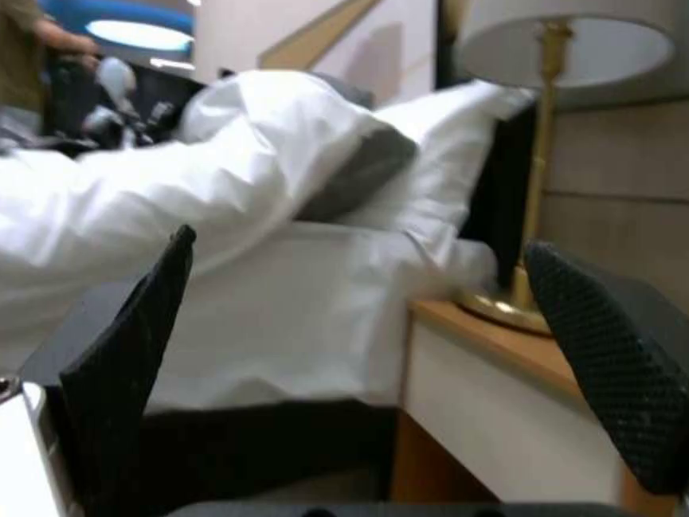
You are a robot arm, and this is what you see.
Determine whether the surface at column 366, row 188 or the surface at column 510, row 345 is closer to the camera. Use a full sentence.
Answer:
Of the surface at column 366, row 188 and the surface at column 510, row 345, the shallower in depth is the surface at column 510, row 345.
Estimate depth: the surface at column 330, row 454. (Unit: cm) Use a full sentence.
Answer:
The surface at column 330, row 454 appears at a camera distance of 70.2 centimeters.
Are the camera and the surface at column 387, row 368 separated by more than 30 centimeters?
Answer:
yes
